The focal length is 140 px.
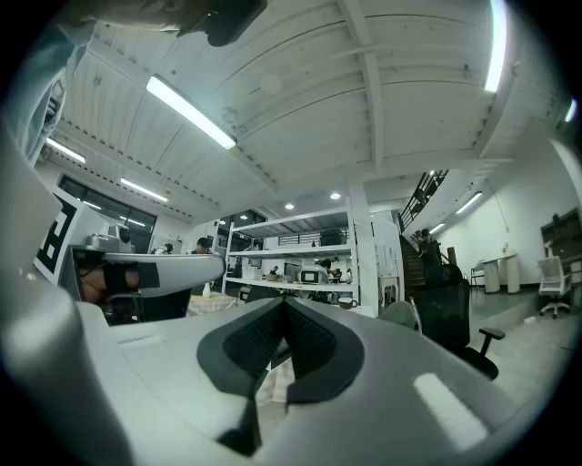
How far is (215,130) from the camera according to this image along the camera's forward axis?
1.22 metres

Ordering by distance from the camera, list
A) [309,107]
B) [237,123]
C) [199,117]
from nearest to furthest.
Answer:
[199,117] < [309,107] < [237,123]

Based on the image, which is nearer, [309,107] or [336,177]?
[309,107]

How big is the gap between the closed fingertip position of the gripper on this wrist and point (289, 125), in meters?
1.96

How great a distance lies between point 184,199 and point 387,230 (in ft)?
19.28

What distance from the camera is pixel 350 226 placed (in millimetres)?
1381

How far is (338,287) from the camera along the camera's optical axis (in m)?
1.25

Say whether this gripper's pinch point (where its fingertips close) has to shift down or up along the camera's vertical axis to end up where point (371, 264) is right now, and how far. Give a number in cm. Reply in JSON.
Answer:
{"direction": "down", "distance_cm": 37.3}

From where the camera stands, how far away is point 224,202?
3502mm

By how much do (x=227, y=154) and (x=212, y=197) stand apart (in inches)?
72.03

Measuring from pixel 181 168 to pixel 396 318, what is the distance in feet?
13.59

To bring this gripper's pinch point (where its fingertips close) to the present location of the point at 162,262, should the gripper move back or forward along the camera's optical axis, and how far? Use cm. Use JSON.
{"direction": "back", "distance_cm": 2.6}

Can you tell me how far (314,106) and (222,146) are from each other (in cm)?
130.6

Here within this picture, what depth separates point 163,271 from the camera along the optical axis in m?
0.08

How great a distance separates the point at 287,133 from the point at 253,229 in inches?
60.47

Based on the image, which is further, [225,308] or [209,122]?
[225,308]

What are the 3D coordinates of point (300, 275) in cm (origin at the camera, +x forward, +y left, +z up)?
(167.7, -15.1, -57.3)

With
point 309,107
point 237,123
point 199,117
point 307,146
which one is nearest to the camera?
point 199,117

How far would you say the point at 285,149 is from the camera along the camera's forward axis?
6.217 ft

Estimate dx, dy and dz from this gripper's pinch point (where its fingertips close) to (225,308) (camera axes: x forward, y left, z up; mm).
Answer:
(1468, 815, -976)

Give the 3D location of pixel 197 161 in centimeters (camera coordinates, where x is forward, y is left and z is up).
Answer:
(203.2, 160.8, 121.1)

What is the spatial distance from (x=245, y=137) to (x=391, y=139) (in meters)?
2.08

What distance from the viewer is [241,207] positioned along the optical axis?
334.4 centimetres

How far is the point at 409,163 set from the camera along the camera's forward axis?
5.320 ft

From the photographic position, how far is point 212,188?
2.88 m

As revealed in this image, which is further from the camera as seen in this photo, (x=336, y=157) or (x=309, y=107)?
(x=336, y=157)

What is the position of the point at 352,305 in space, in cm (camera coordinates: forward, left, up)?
(83.1, -44.1, -52.2)
